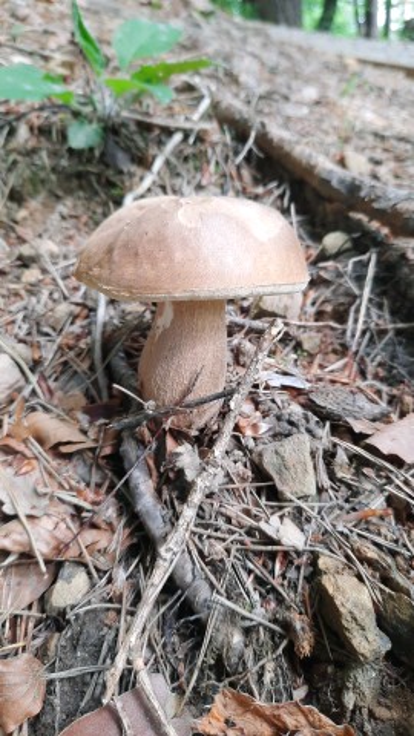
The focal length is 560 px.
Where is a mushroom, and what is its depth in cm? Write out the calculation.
Position in the image: (189, 282)
Edge pixels: (152, 399), (220, 197)
Span in pixels = sqrt((220 - 152)^2 + (399 - 197)^2) = 213 px
Real span ≈ 8.7 cm
Distance from the camera = focal length * real span / span in pixels = 560 * 8.7 / 213 = 22.9 cm
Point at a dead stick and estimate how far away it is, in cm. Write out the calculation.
Position in the image: (181, 534)
Edge pixels: (108, 699), (270, 325)
Span in pixels = sqrt((270 - 108)^2 + (699 - 325)^2) = 408 px
Real span ≈ 15.9 cm
Distance from the camera = focal length * real span / span in pixels = 560 * 15.9 / 408 = 21.8 cm
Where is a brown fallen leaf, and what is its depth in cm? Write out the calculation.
Position in the image: (51, 433)
Edge pixels: (14, 423), (95, 443)
Span in pixels = sqrt((95 - 14)^2 + (443 - 423)^2) = 83 px
Real span ≈ 4.0 cm
Distance from the camera = focal length * real span / span in pixels = 560 * 4.0 / 83 = 27.0 cm
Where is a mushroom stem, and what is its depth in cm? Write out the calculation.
Position in the image: (186, 358)
Edge pixels: (177, 425), (193, 302)
Span in pixels = sqrt((193 - 177)^2 + (425 - 302)^2) = 124 px
Real span ≈ 6.1 cm
Distance from the camera = focal length * real span / span in pixels = 560 * 6.1 / 124 = 27.5 cm
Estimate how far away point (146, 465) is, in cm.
25.6
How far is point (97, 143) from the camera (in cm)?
36.2
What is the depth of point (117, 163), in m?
0.376
